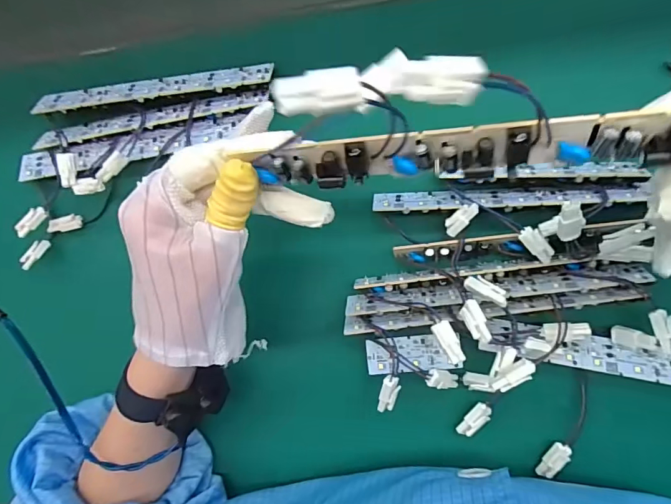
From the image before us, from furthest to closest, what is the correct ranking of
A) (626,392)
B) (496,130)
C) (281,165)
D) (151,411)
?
(626,392), (151,411), (281,165), (496,130)

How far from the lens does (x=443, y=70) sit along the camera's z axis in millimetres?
112

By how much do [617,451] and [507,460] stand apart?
7.3 centimetres

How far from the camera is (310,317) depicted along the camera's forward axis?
1.117 ft

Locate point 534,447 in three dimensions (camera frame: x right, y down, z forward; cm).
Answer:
(13.6, 13.4, 29.9)

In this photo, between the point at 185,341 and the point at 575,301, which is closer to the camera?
the point at 185,341

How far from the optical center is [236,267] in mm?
213

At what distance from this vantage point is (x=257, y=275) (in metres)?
0.328

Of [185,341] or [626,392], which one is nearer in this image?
[185,341]

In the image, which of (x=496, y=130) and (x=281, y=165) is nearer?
(x=496, y=130)

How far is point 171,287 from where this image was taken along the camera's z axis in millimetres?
209

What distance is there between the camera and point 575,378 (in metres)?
0.293

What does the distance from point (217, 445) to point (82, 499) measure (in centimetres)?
9.0

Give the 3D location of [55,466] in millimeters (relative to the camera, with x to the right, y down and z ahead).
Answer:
(-183, 140, 285)

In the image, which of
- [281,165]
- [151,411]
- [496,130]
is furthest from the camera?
[151,411]

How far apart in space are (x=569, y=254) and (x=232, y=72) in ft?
0.867

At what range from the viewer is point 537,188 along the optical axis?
0.296 m

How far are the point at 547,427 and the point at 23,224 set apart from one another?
1.327ft

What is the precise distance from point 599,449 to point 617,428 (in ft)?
0.062

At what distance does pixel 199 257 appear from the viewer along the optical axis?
0.669 ft

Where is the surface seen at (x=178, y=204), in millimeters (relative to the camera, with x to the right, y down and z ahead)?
(-73, -22, 201)

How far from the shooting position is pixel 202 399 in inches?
10.72

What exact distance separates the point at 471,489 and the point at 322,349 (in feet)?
0.485
